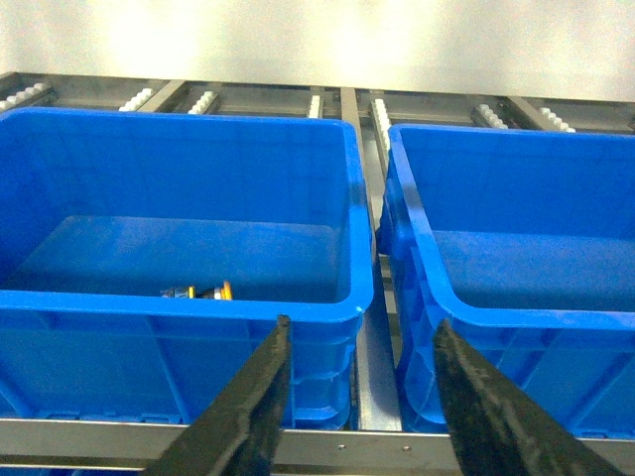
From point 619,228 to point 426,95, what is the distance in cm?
63.5

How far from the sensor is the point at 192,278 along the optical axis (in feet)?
1.629

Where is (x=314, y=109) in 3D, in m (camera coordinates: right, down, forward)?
(-0.023, -0.341, 0.969)

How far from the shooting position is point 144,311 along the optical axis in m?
0.237

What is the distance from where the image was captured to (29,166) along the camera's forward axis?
1.640 ft

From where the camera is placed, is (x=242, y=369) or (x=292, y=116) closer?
(x=242, y=369)

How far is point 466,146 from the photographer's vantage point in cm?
49.7

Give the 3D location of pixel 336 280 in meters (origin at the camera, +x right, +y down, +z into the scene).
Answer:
(0.016, 0.038, 0.493)

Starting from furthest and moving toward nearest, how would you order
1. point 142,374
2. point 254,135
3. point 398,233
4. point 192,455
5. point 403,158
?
point 254,135, point 403,158, point 398,233, point 142,374, point 192,455

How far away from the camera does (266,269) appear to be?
0.510 m

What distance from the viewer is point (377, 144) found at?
0.900 metres

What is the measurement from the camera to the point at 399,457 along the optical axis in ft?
1.163

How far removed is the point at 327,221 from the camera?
0.566m

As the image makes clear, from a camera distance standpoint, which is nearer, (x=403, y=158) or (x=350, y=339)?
(x=350, y=339)

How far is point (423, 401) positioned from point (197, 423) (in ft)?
0.965

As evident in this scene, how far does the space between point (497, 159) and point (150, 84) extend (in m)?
0.935

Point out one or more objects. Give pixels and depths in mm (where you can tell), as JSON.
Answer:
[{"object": "yellow button", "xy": [203, 290]}, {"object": "blue box", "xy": [180, 317], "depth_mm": 246}, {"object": "crate", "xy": [516, 317], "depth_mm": 246}]

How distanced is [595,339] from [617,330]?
0.014 metres
